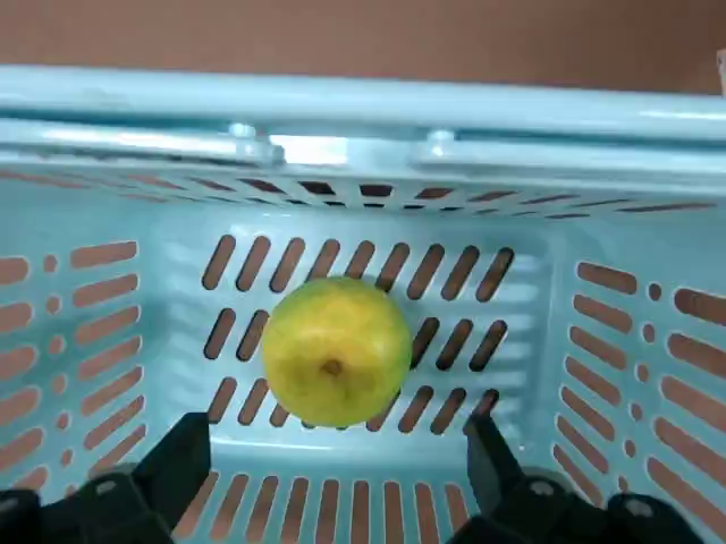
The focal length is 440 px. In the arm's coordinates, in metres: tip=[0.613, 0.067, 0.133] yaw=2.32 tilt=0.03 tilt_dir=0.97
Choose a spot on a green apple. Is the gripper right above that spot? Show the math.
Green apple: at (338, 350)
Where the gripper would land: (349, 361)
Gap right in the image: about -0.006 m
Gap up in the image: about 0.005 m
Image right, in the arm's axes = (cos(yaw), sin(yaw)) = (cos(2.32), sin(2.32)) = (-0.681, 0.732)
Image up, in the arm's axes = (-sin(yaw), cos(yaw)) = (-0.732, -0.681)
Move = gap right * image right + gap up * image up = -0.006 * (-0.681, 0.732) + 0.005 * (-0.732, -0.681) = (0.000, -0.008) m
Target = tip + move = (0.613, 0.067) + (0.000, -0.008) = (0.613, 0.059) m
Distance to move = sqrt(0.000^2 + (-0.008)^2) = 0.008 m
Lined up (within 0.02 m)? 0.008 < 0.02, so yes
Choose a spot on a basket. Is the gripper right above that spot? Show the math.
Basket: at (454, 95)
Where the gripper would land: (349, 361)
Gap right in the image: about 0.028 m
Gap up in the image: about 0.097 m
Image right, in the arm's axes = (cos(yaw), sin(yaw)) = (cos(2.32), sin(2.32)) = (-0.681, 0.732)
Image up, in the arm's axes = (-sin(yaw), cos(yaw)) = (-0.732, -0.681)
Move = gap right * image right + gap up * image up = 0.028 * (-0.681, 0.732) + 0.097 * (-0.732, -0.681) = (-0.090, -0.046) m
Target = tip + move = (0.613, 0.067) + (-0.090, -0.046) = (0.523, 0.021) m
Distance to move = sqrt((-0.090)^2 + (-0.046)^2) = 0.101 m
Lined up (within 0.02 m)? 0.101 >= 0.02, so no
